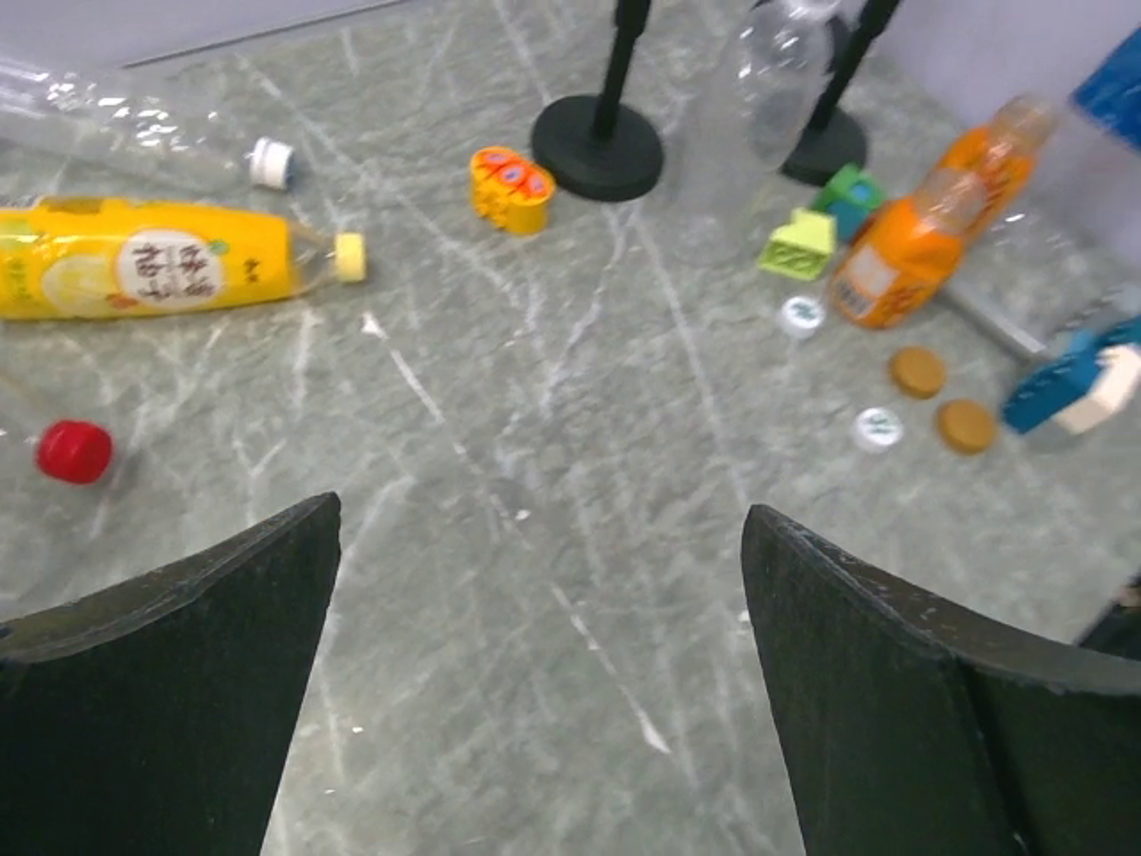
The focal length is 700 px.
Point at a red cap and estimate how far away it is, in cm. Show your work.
Position in the image: (73, 452)
Endpoints: (63, 480), (88, 421)
Size in the image = sqrt((88 - 63)^2 + (480 - 421)^2) = 64 px
Physical size ≈ 3.1 cm
Distance = focal length * physical size / size in the image = 700 * 3.1 / 64 = 33.9 cm
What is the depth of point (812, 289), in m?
0.535
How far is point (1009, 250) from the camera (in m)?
0.596
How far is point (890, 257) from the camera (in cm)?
46.9
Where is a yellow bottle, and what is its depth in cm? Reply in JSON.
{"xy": [143, 261], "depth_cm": 38.8}
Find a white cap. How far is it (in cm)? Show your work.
Position in the image: (270, 163)
Endpoints: (270, 187), (273, 139)
Size in the image = sqrt((273 - 270)^2 + (187 - 139)^2) = 48 px
Physical size ≈ 3.2 cm
Distance = focal length * physical size / size in the image = 700 * 3.2 / 48 = 46.7 cm
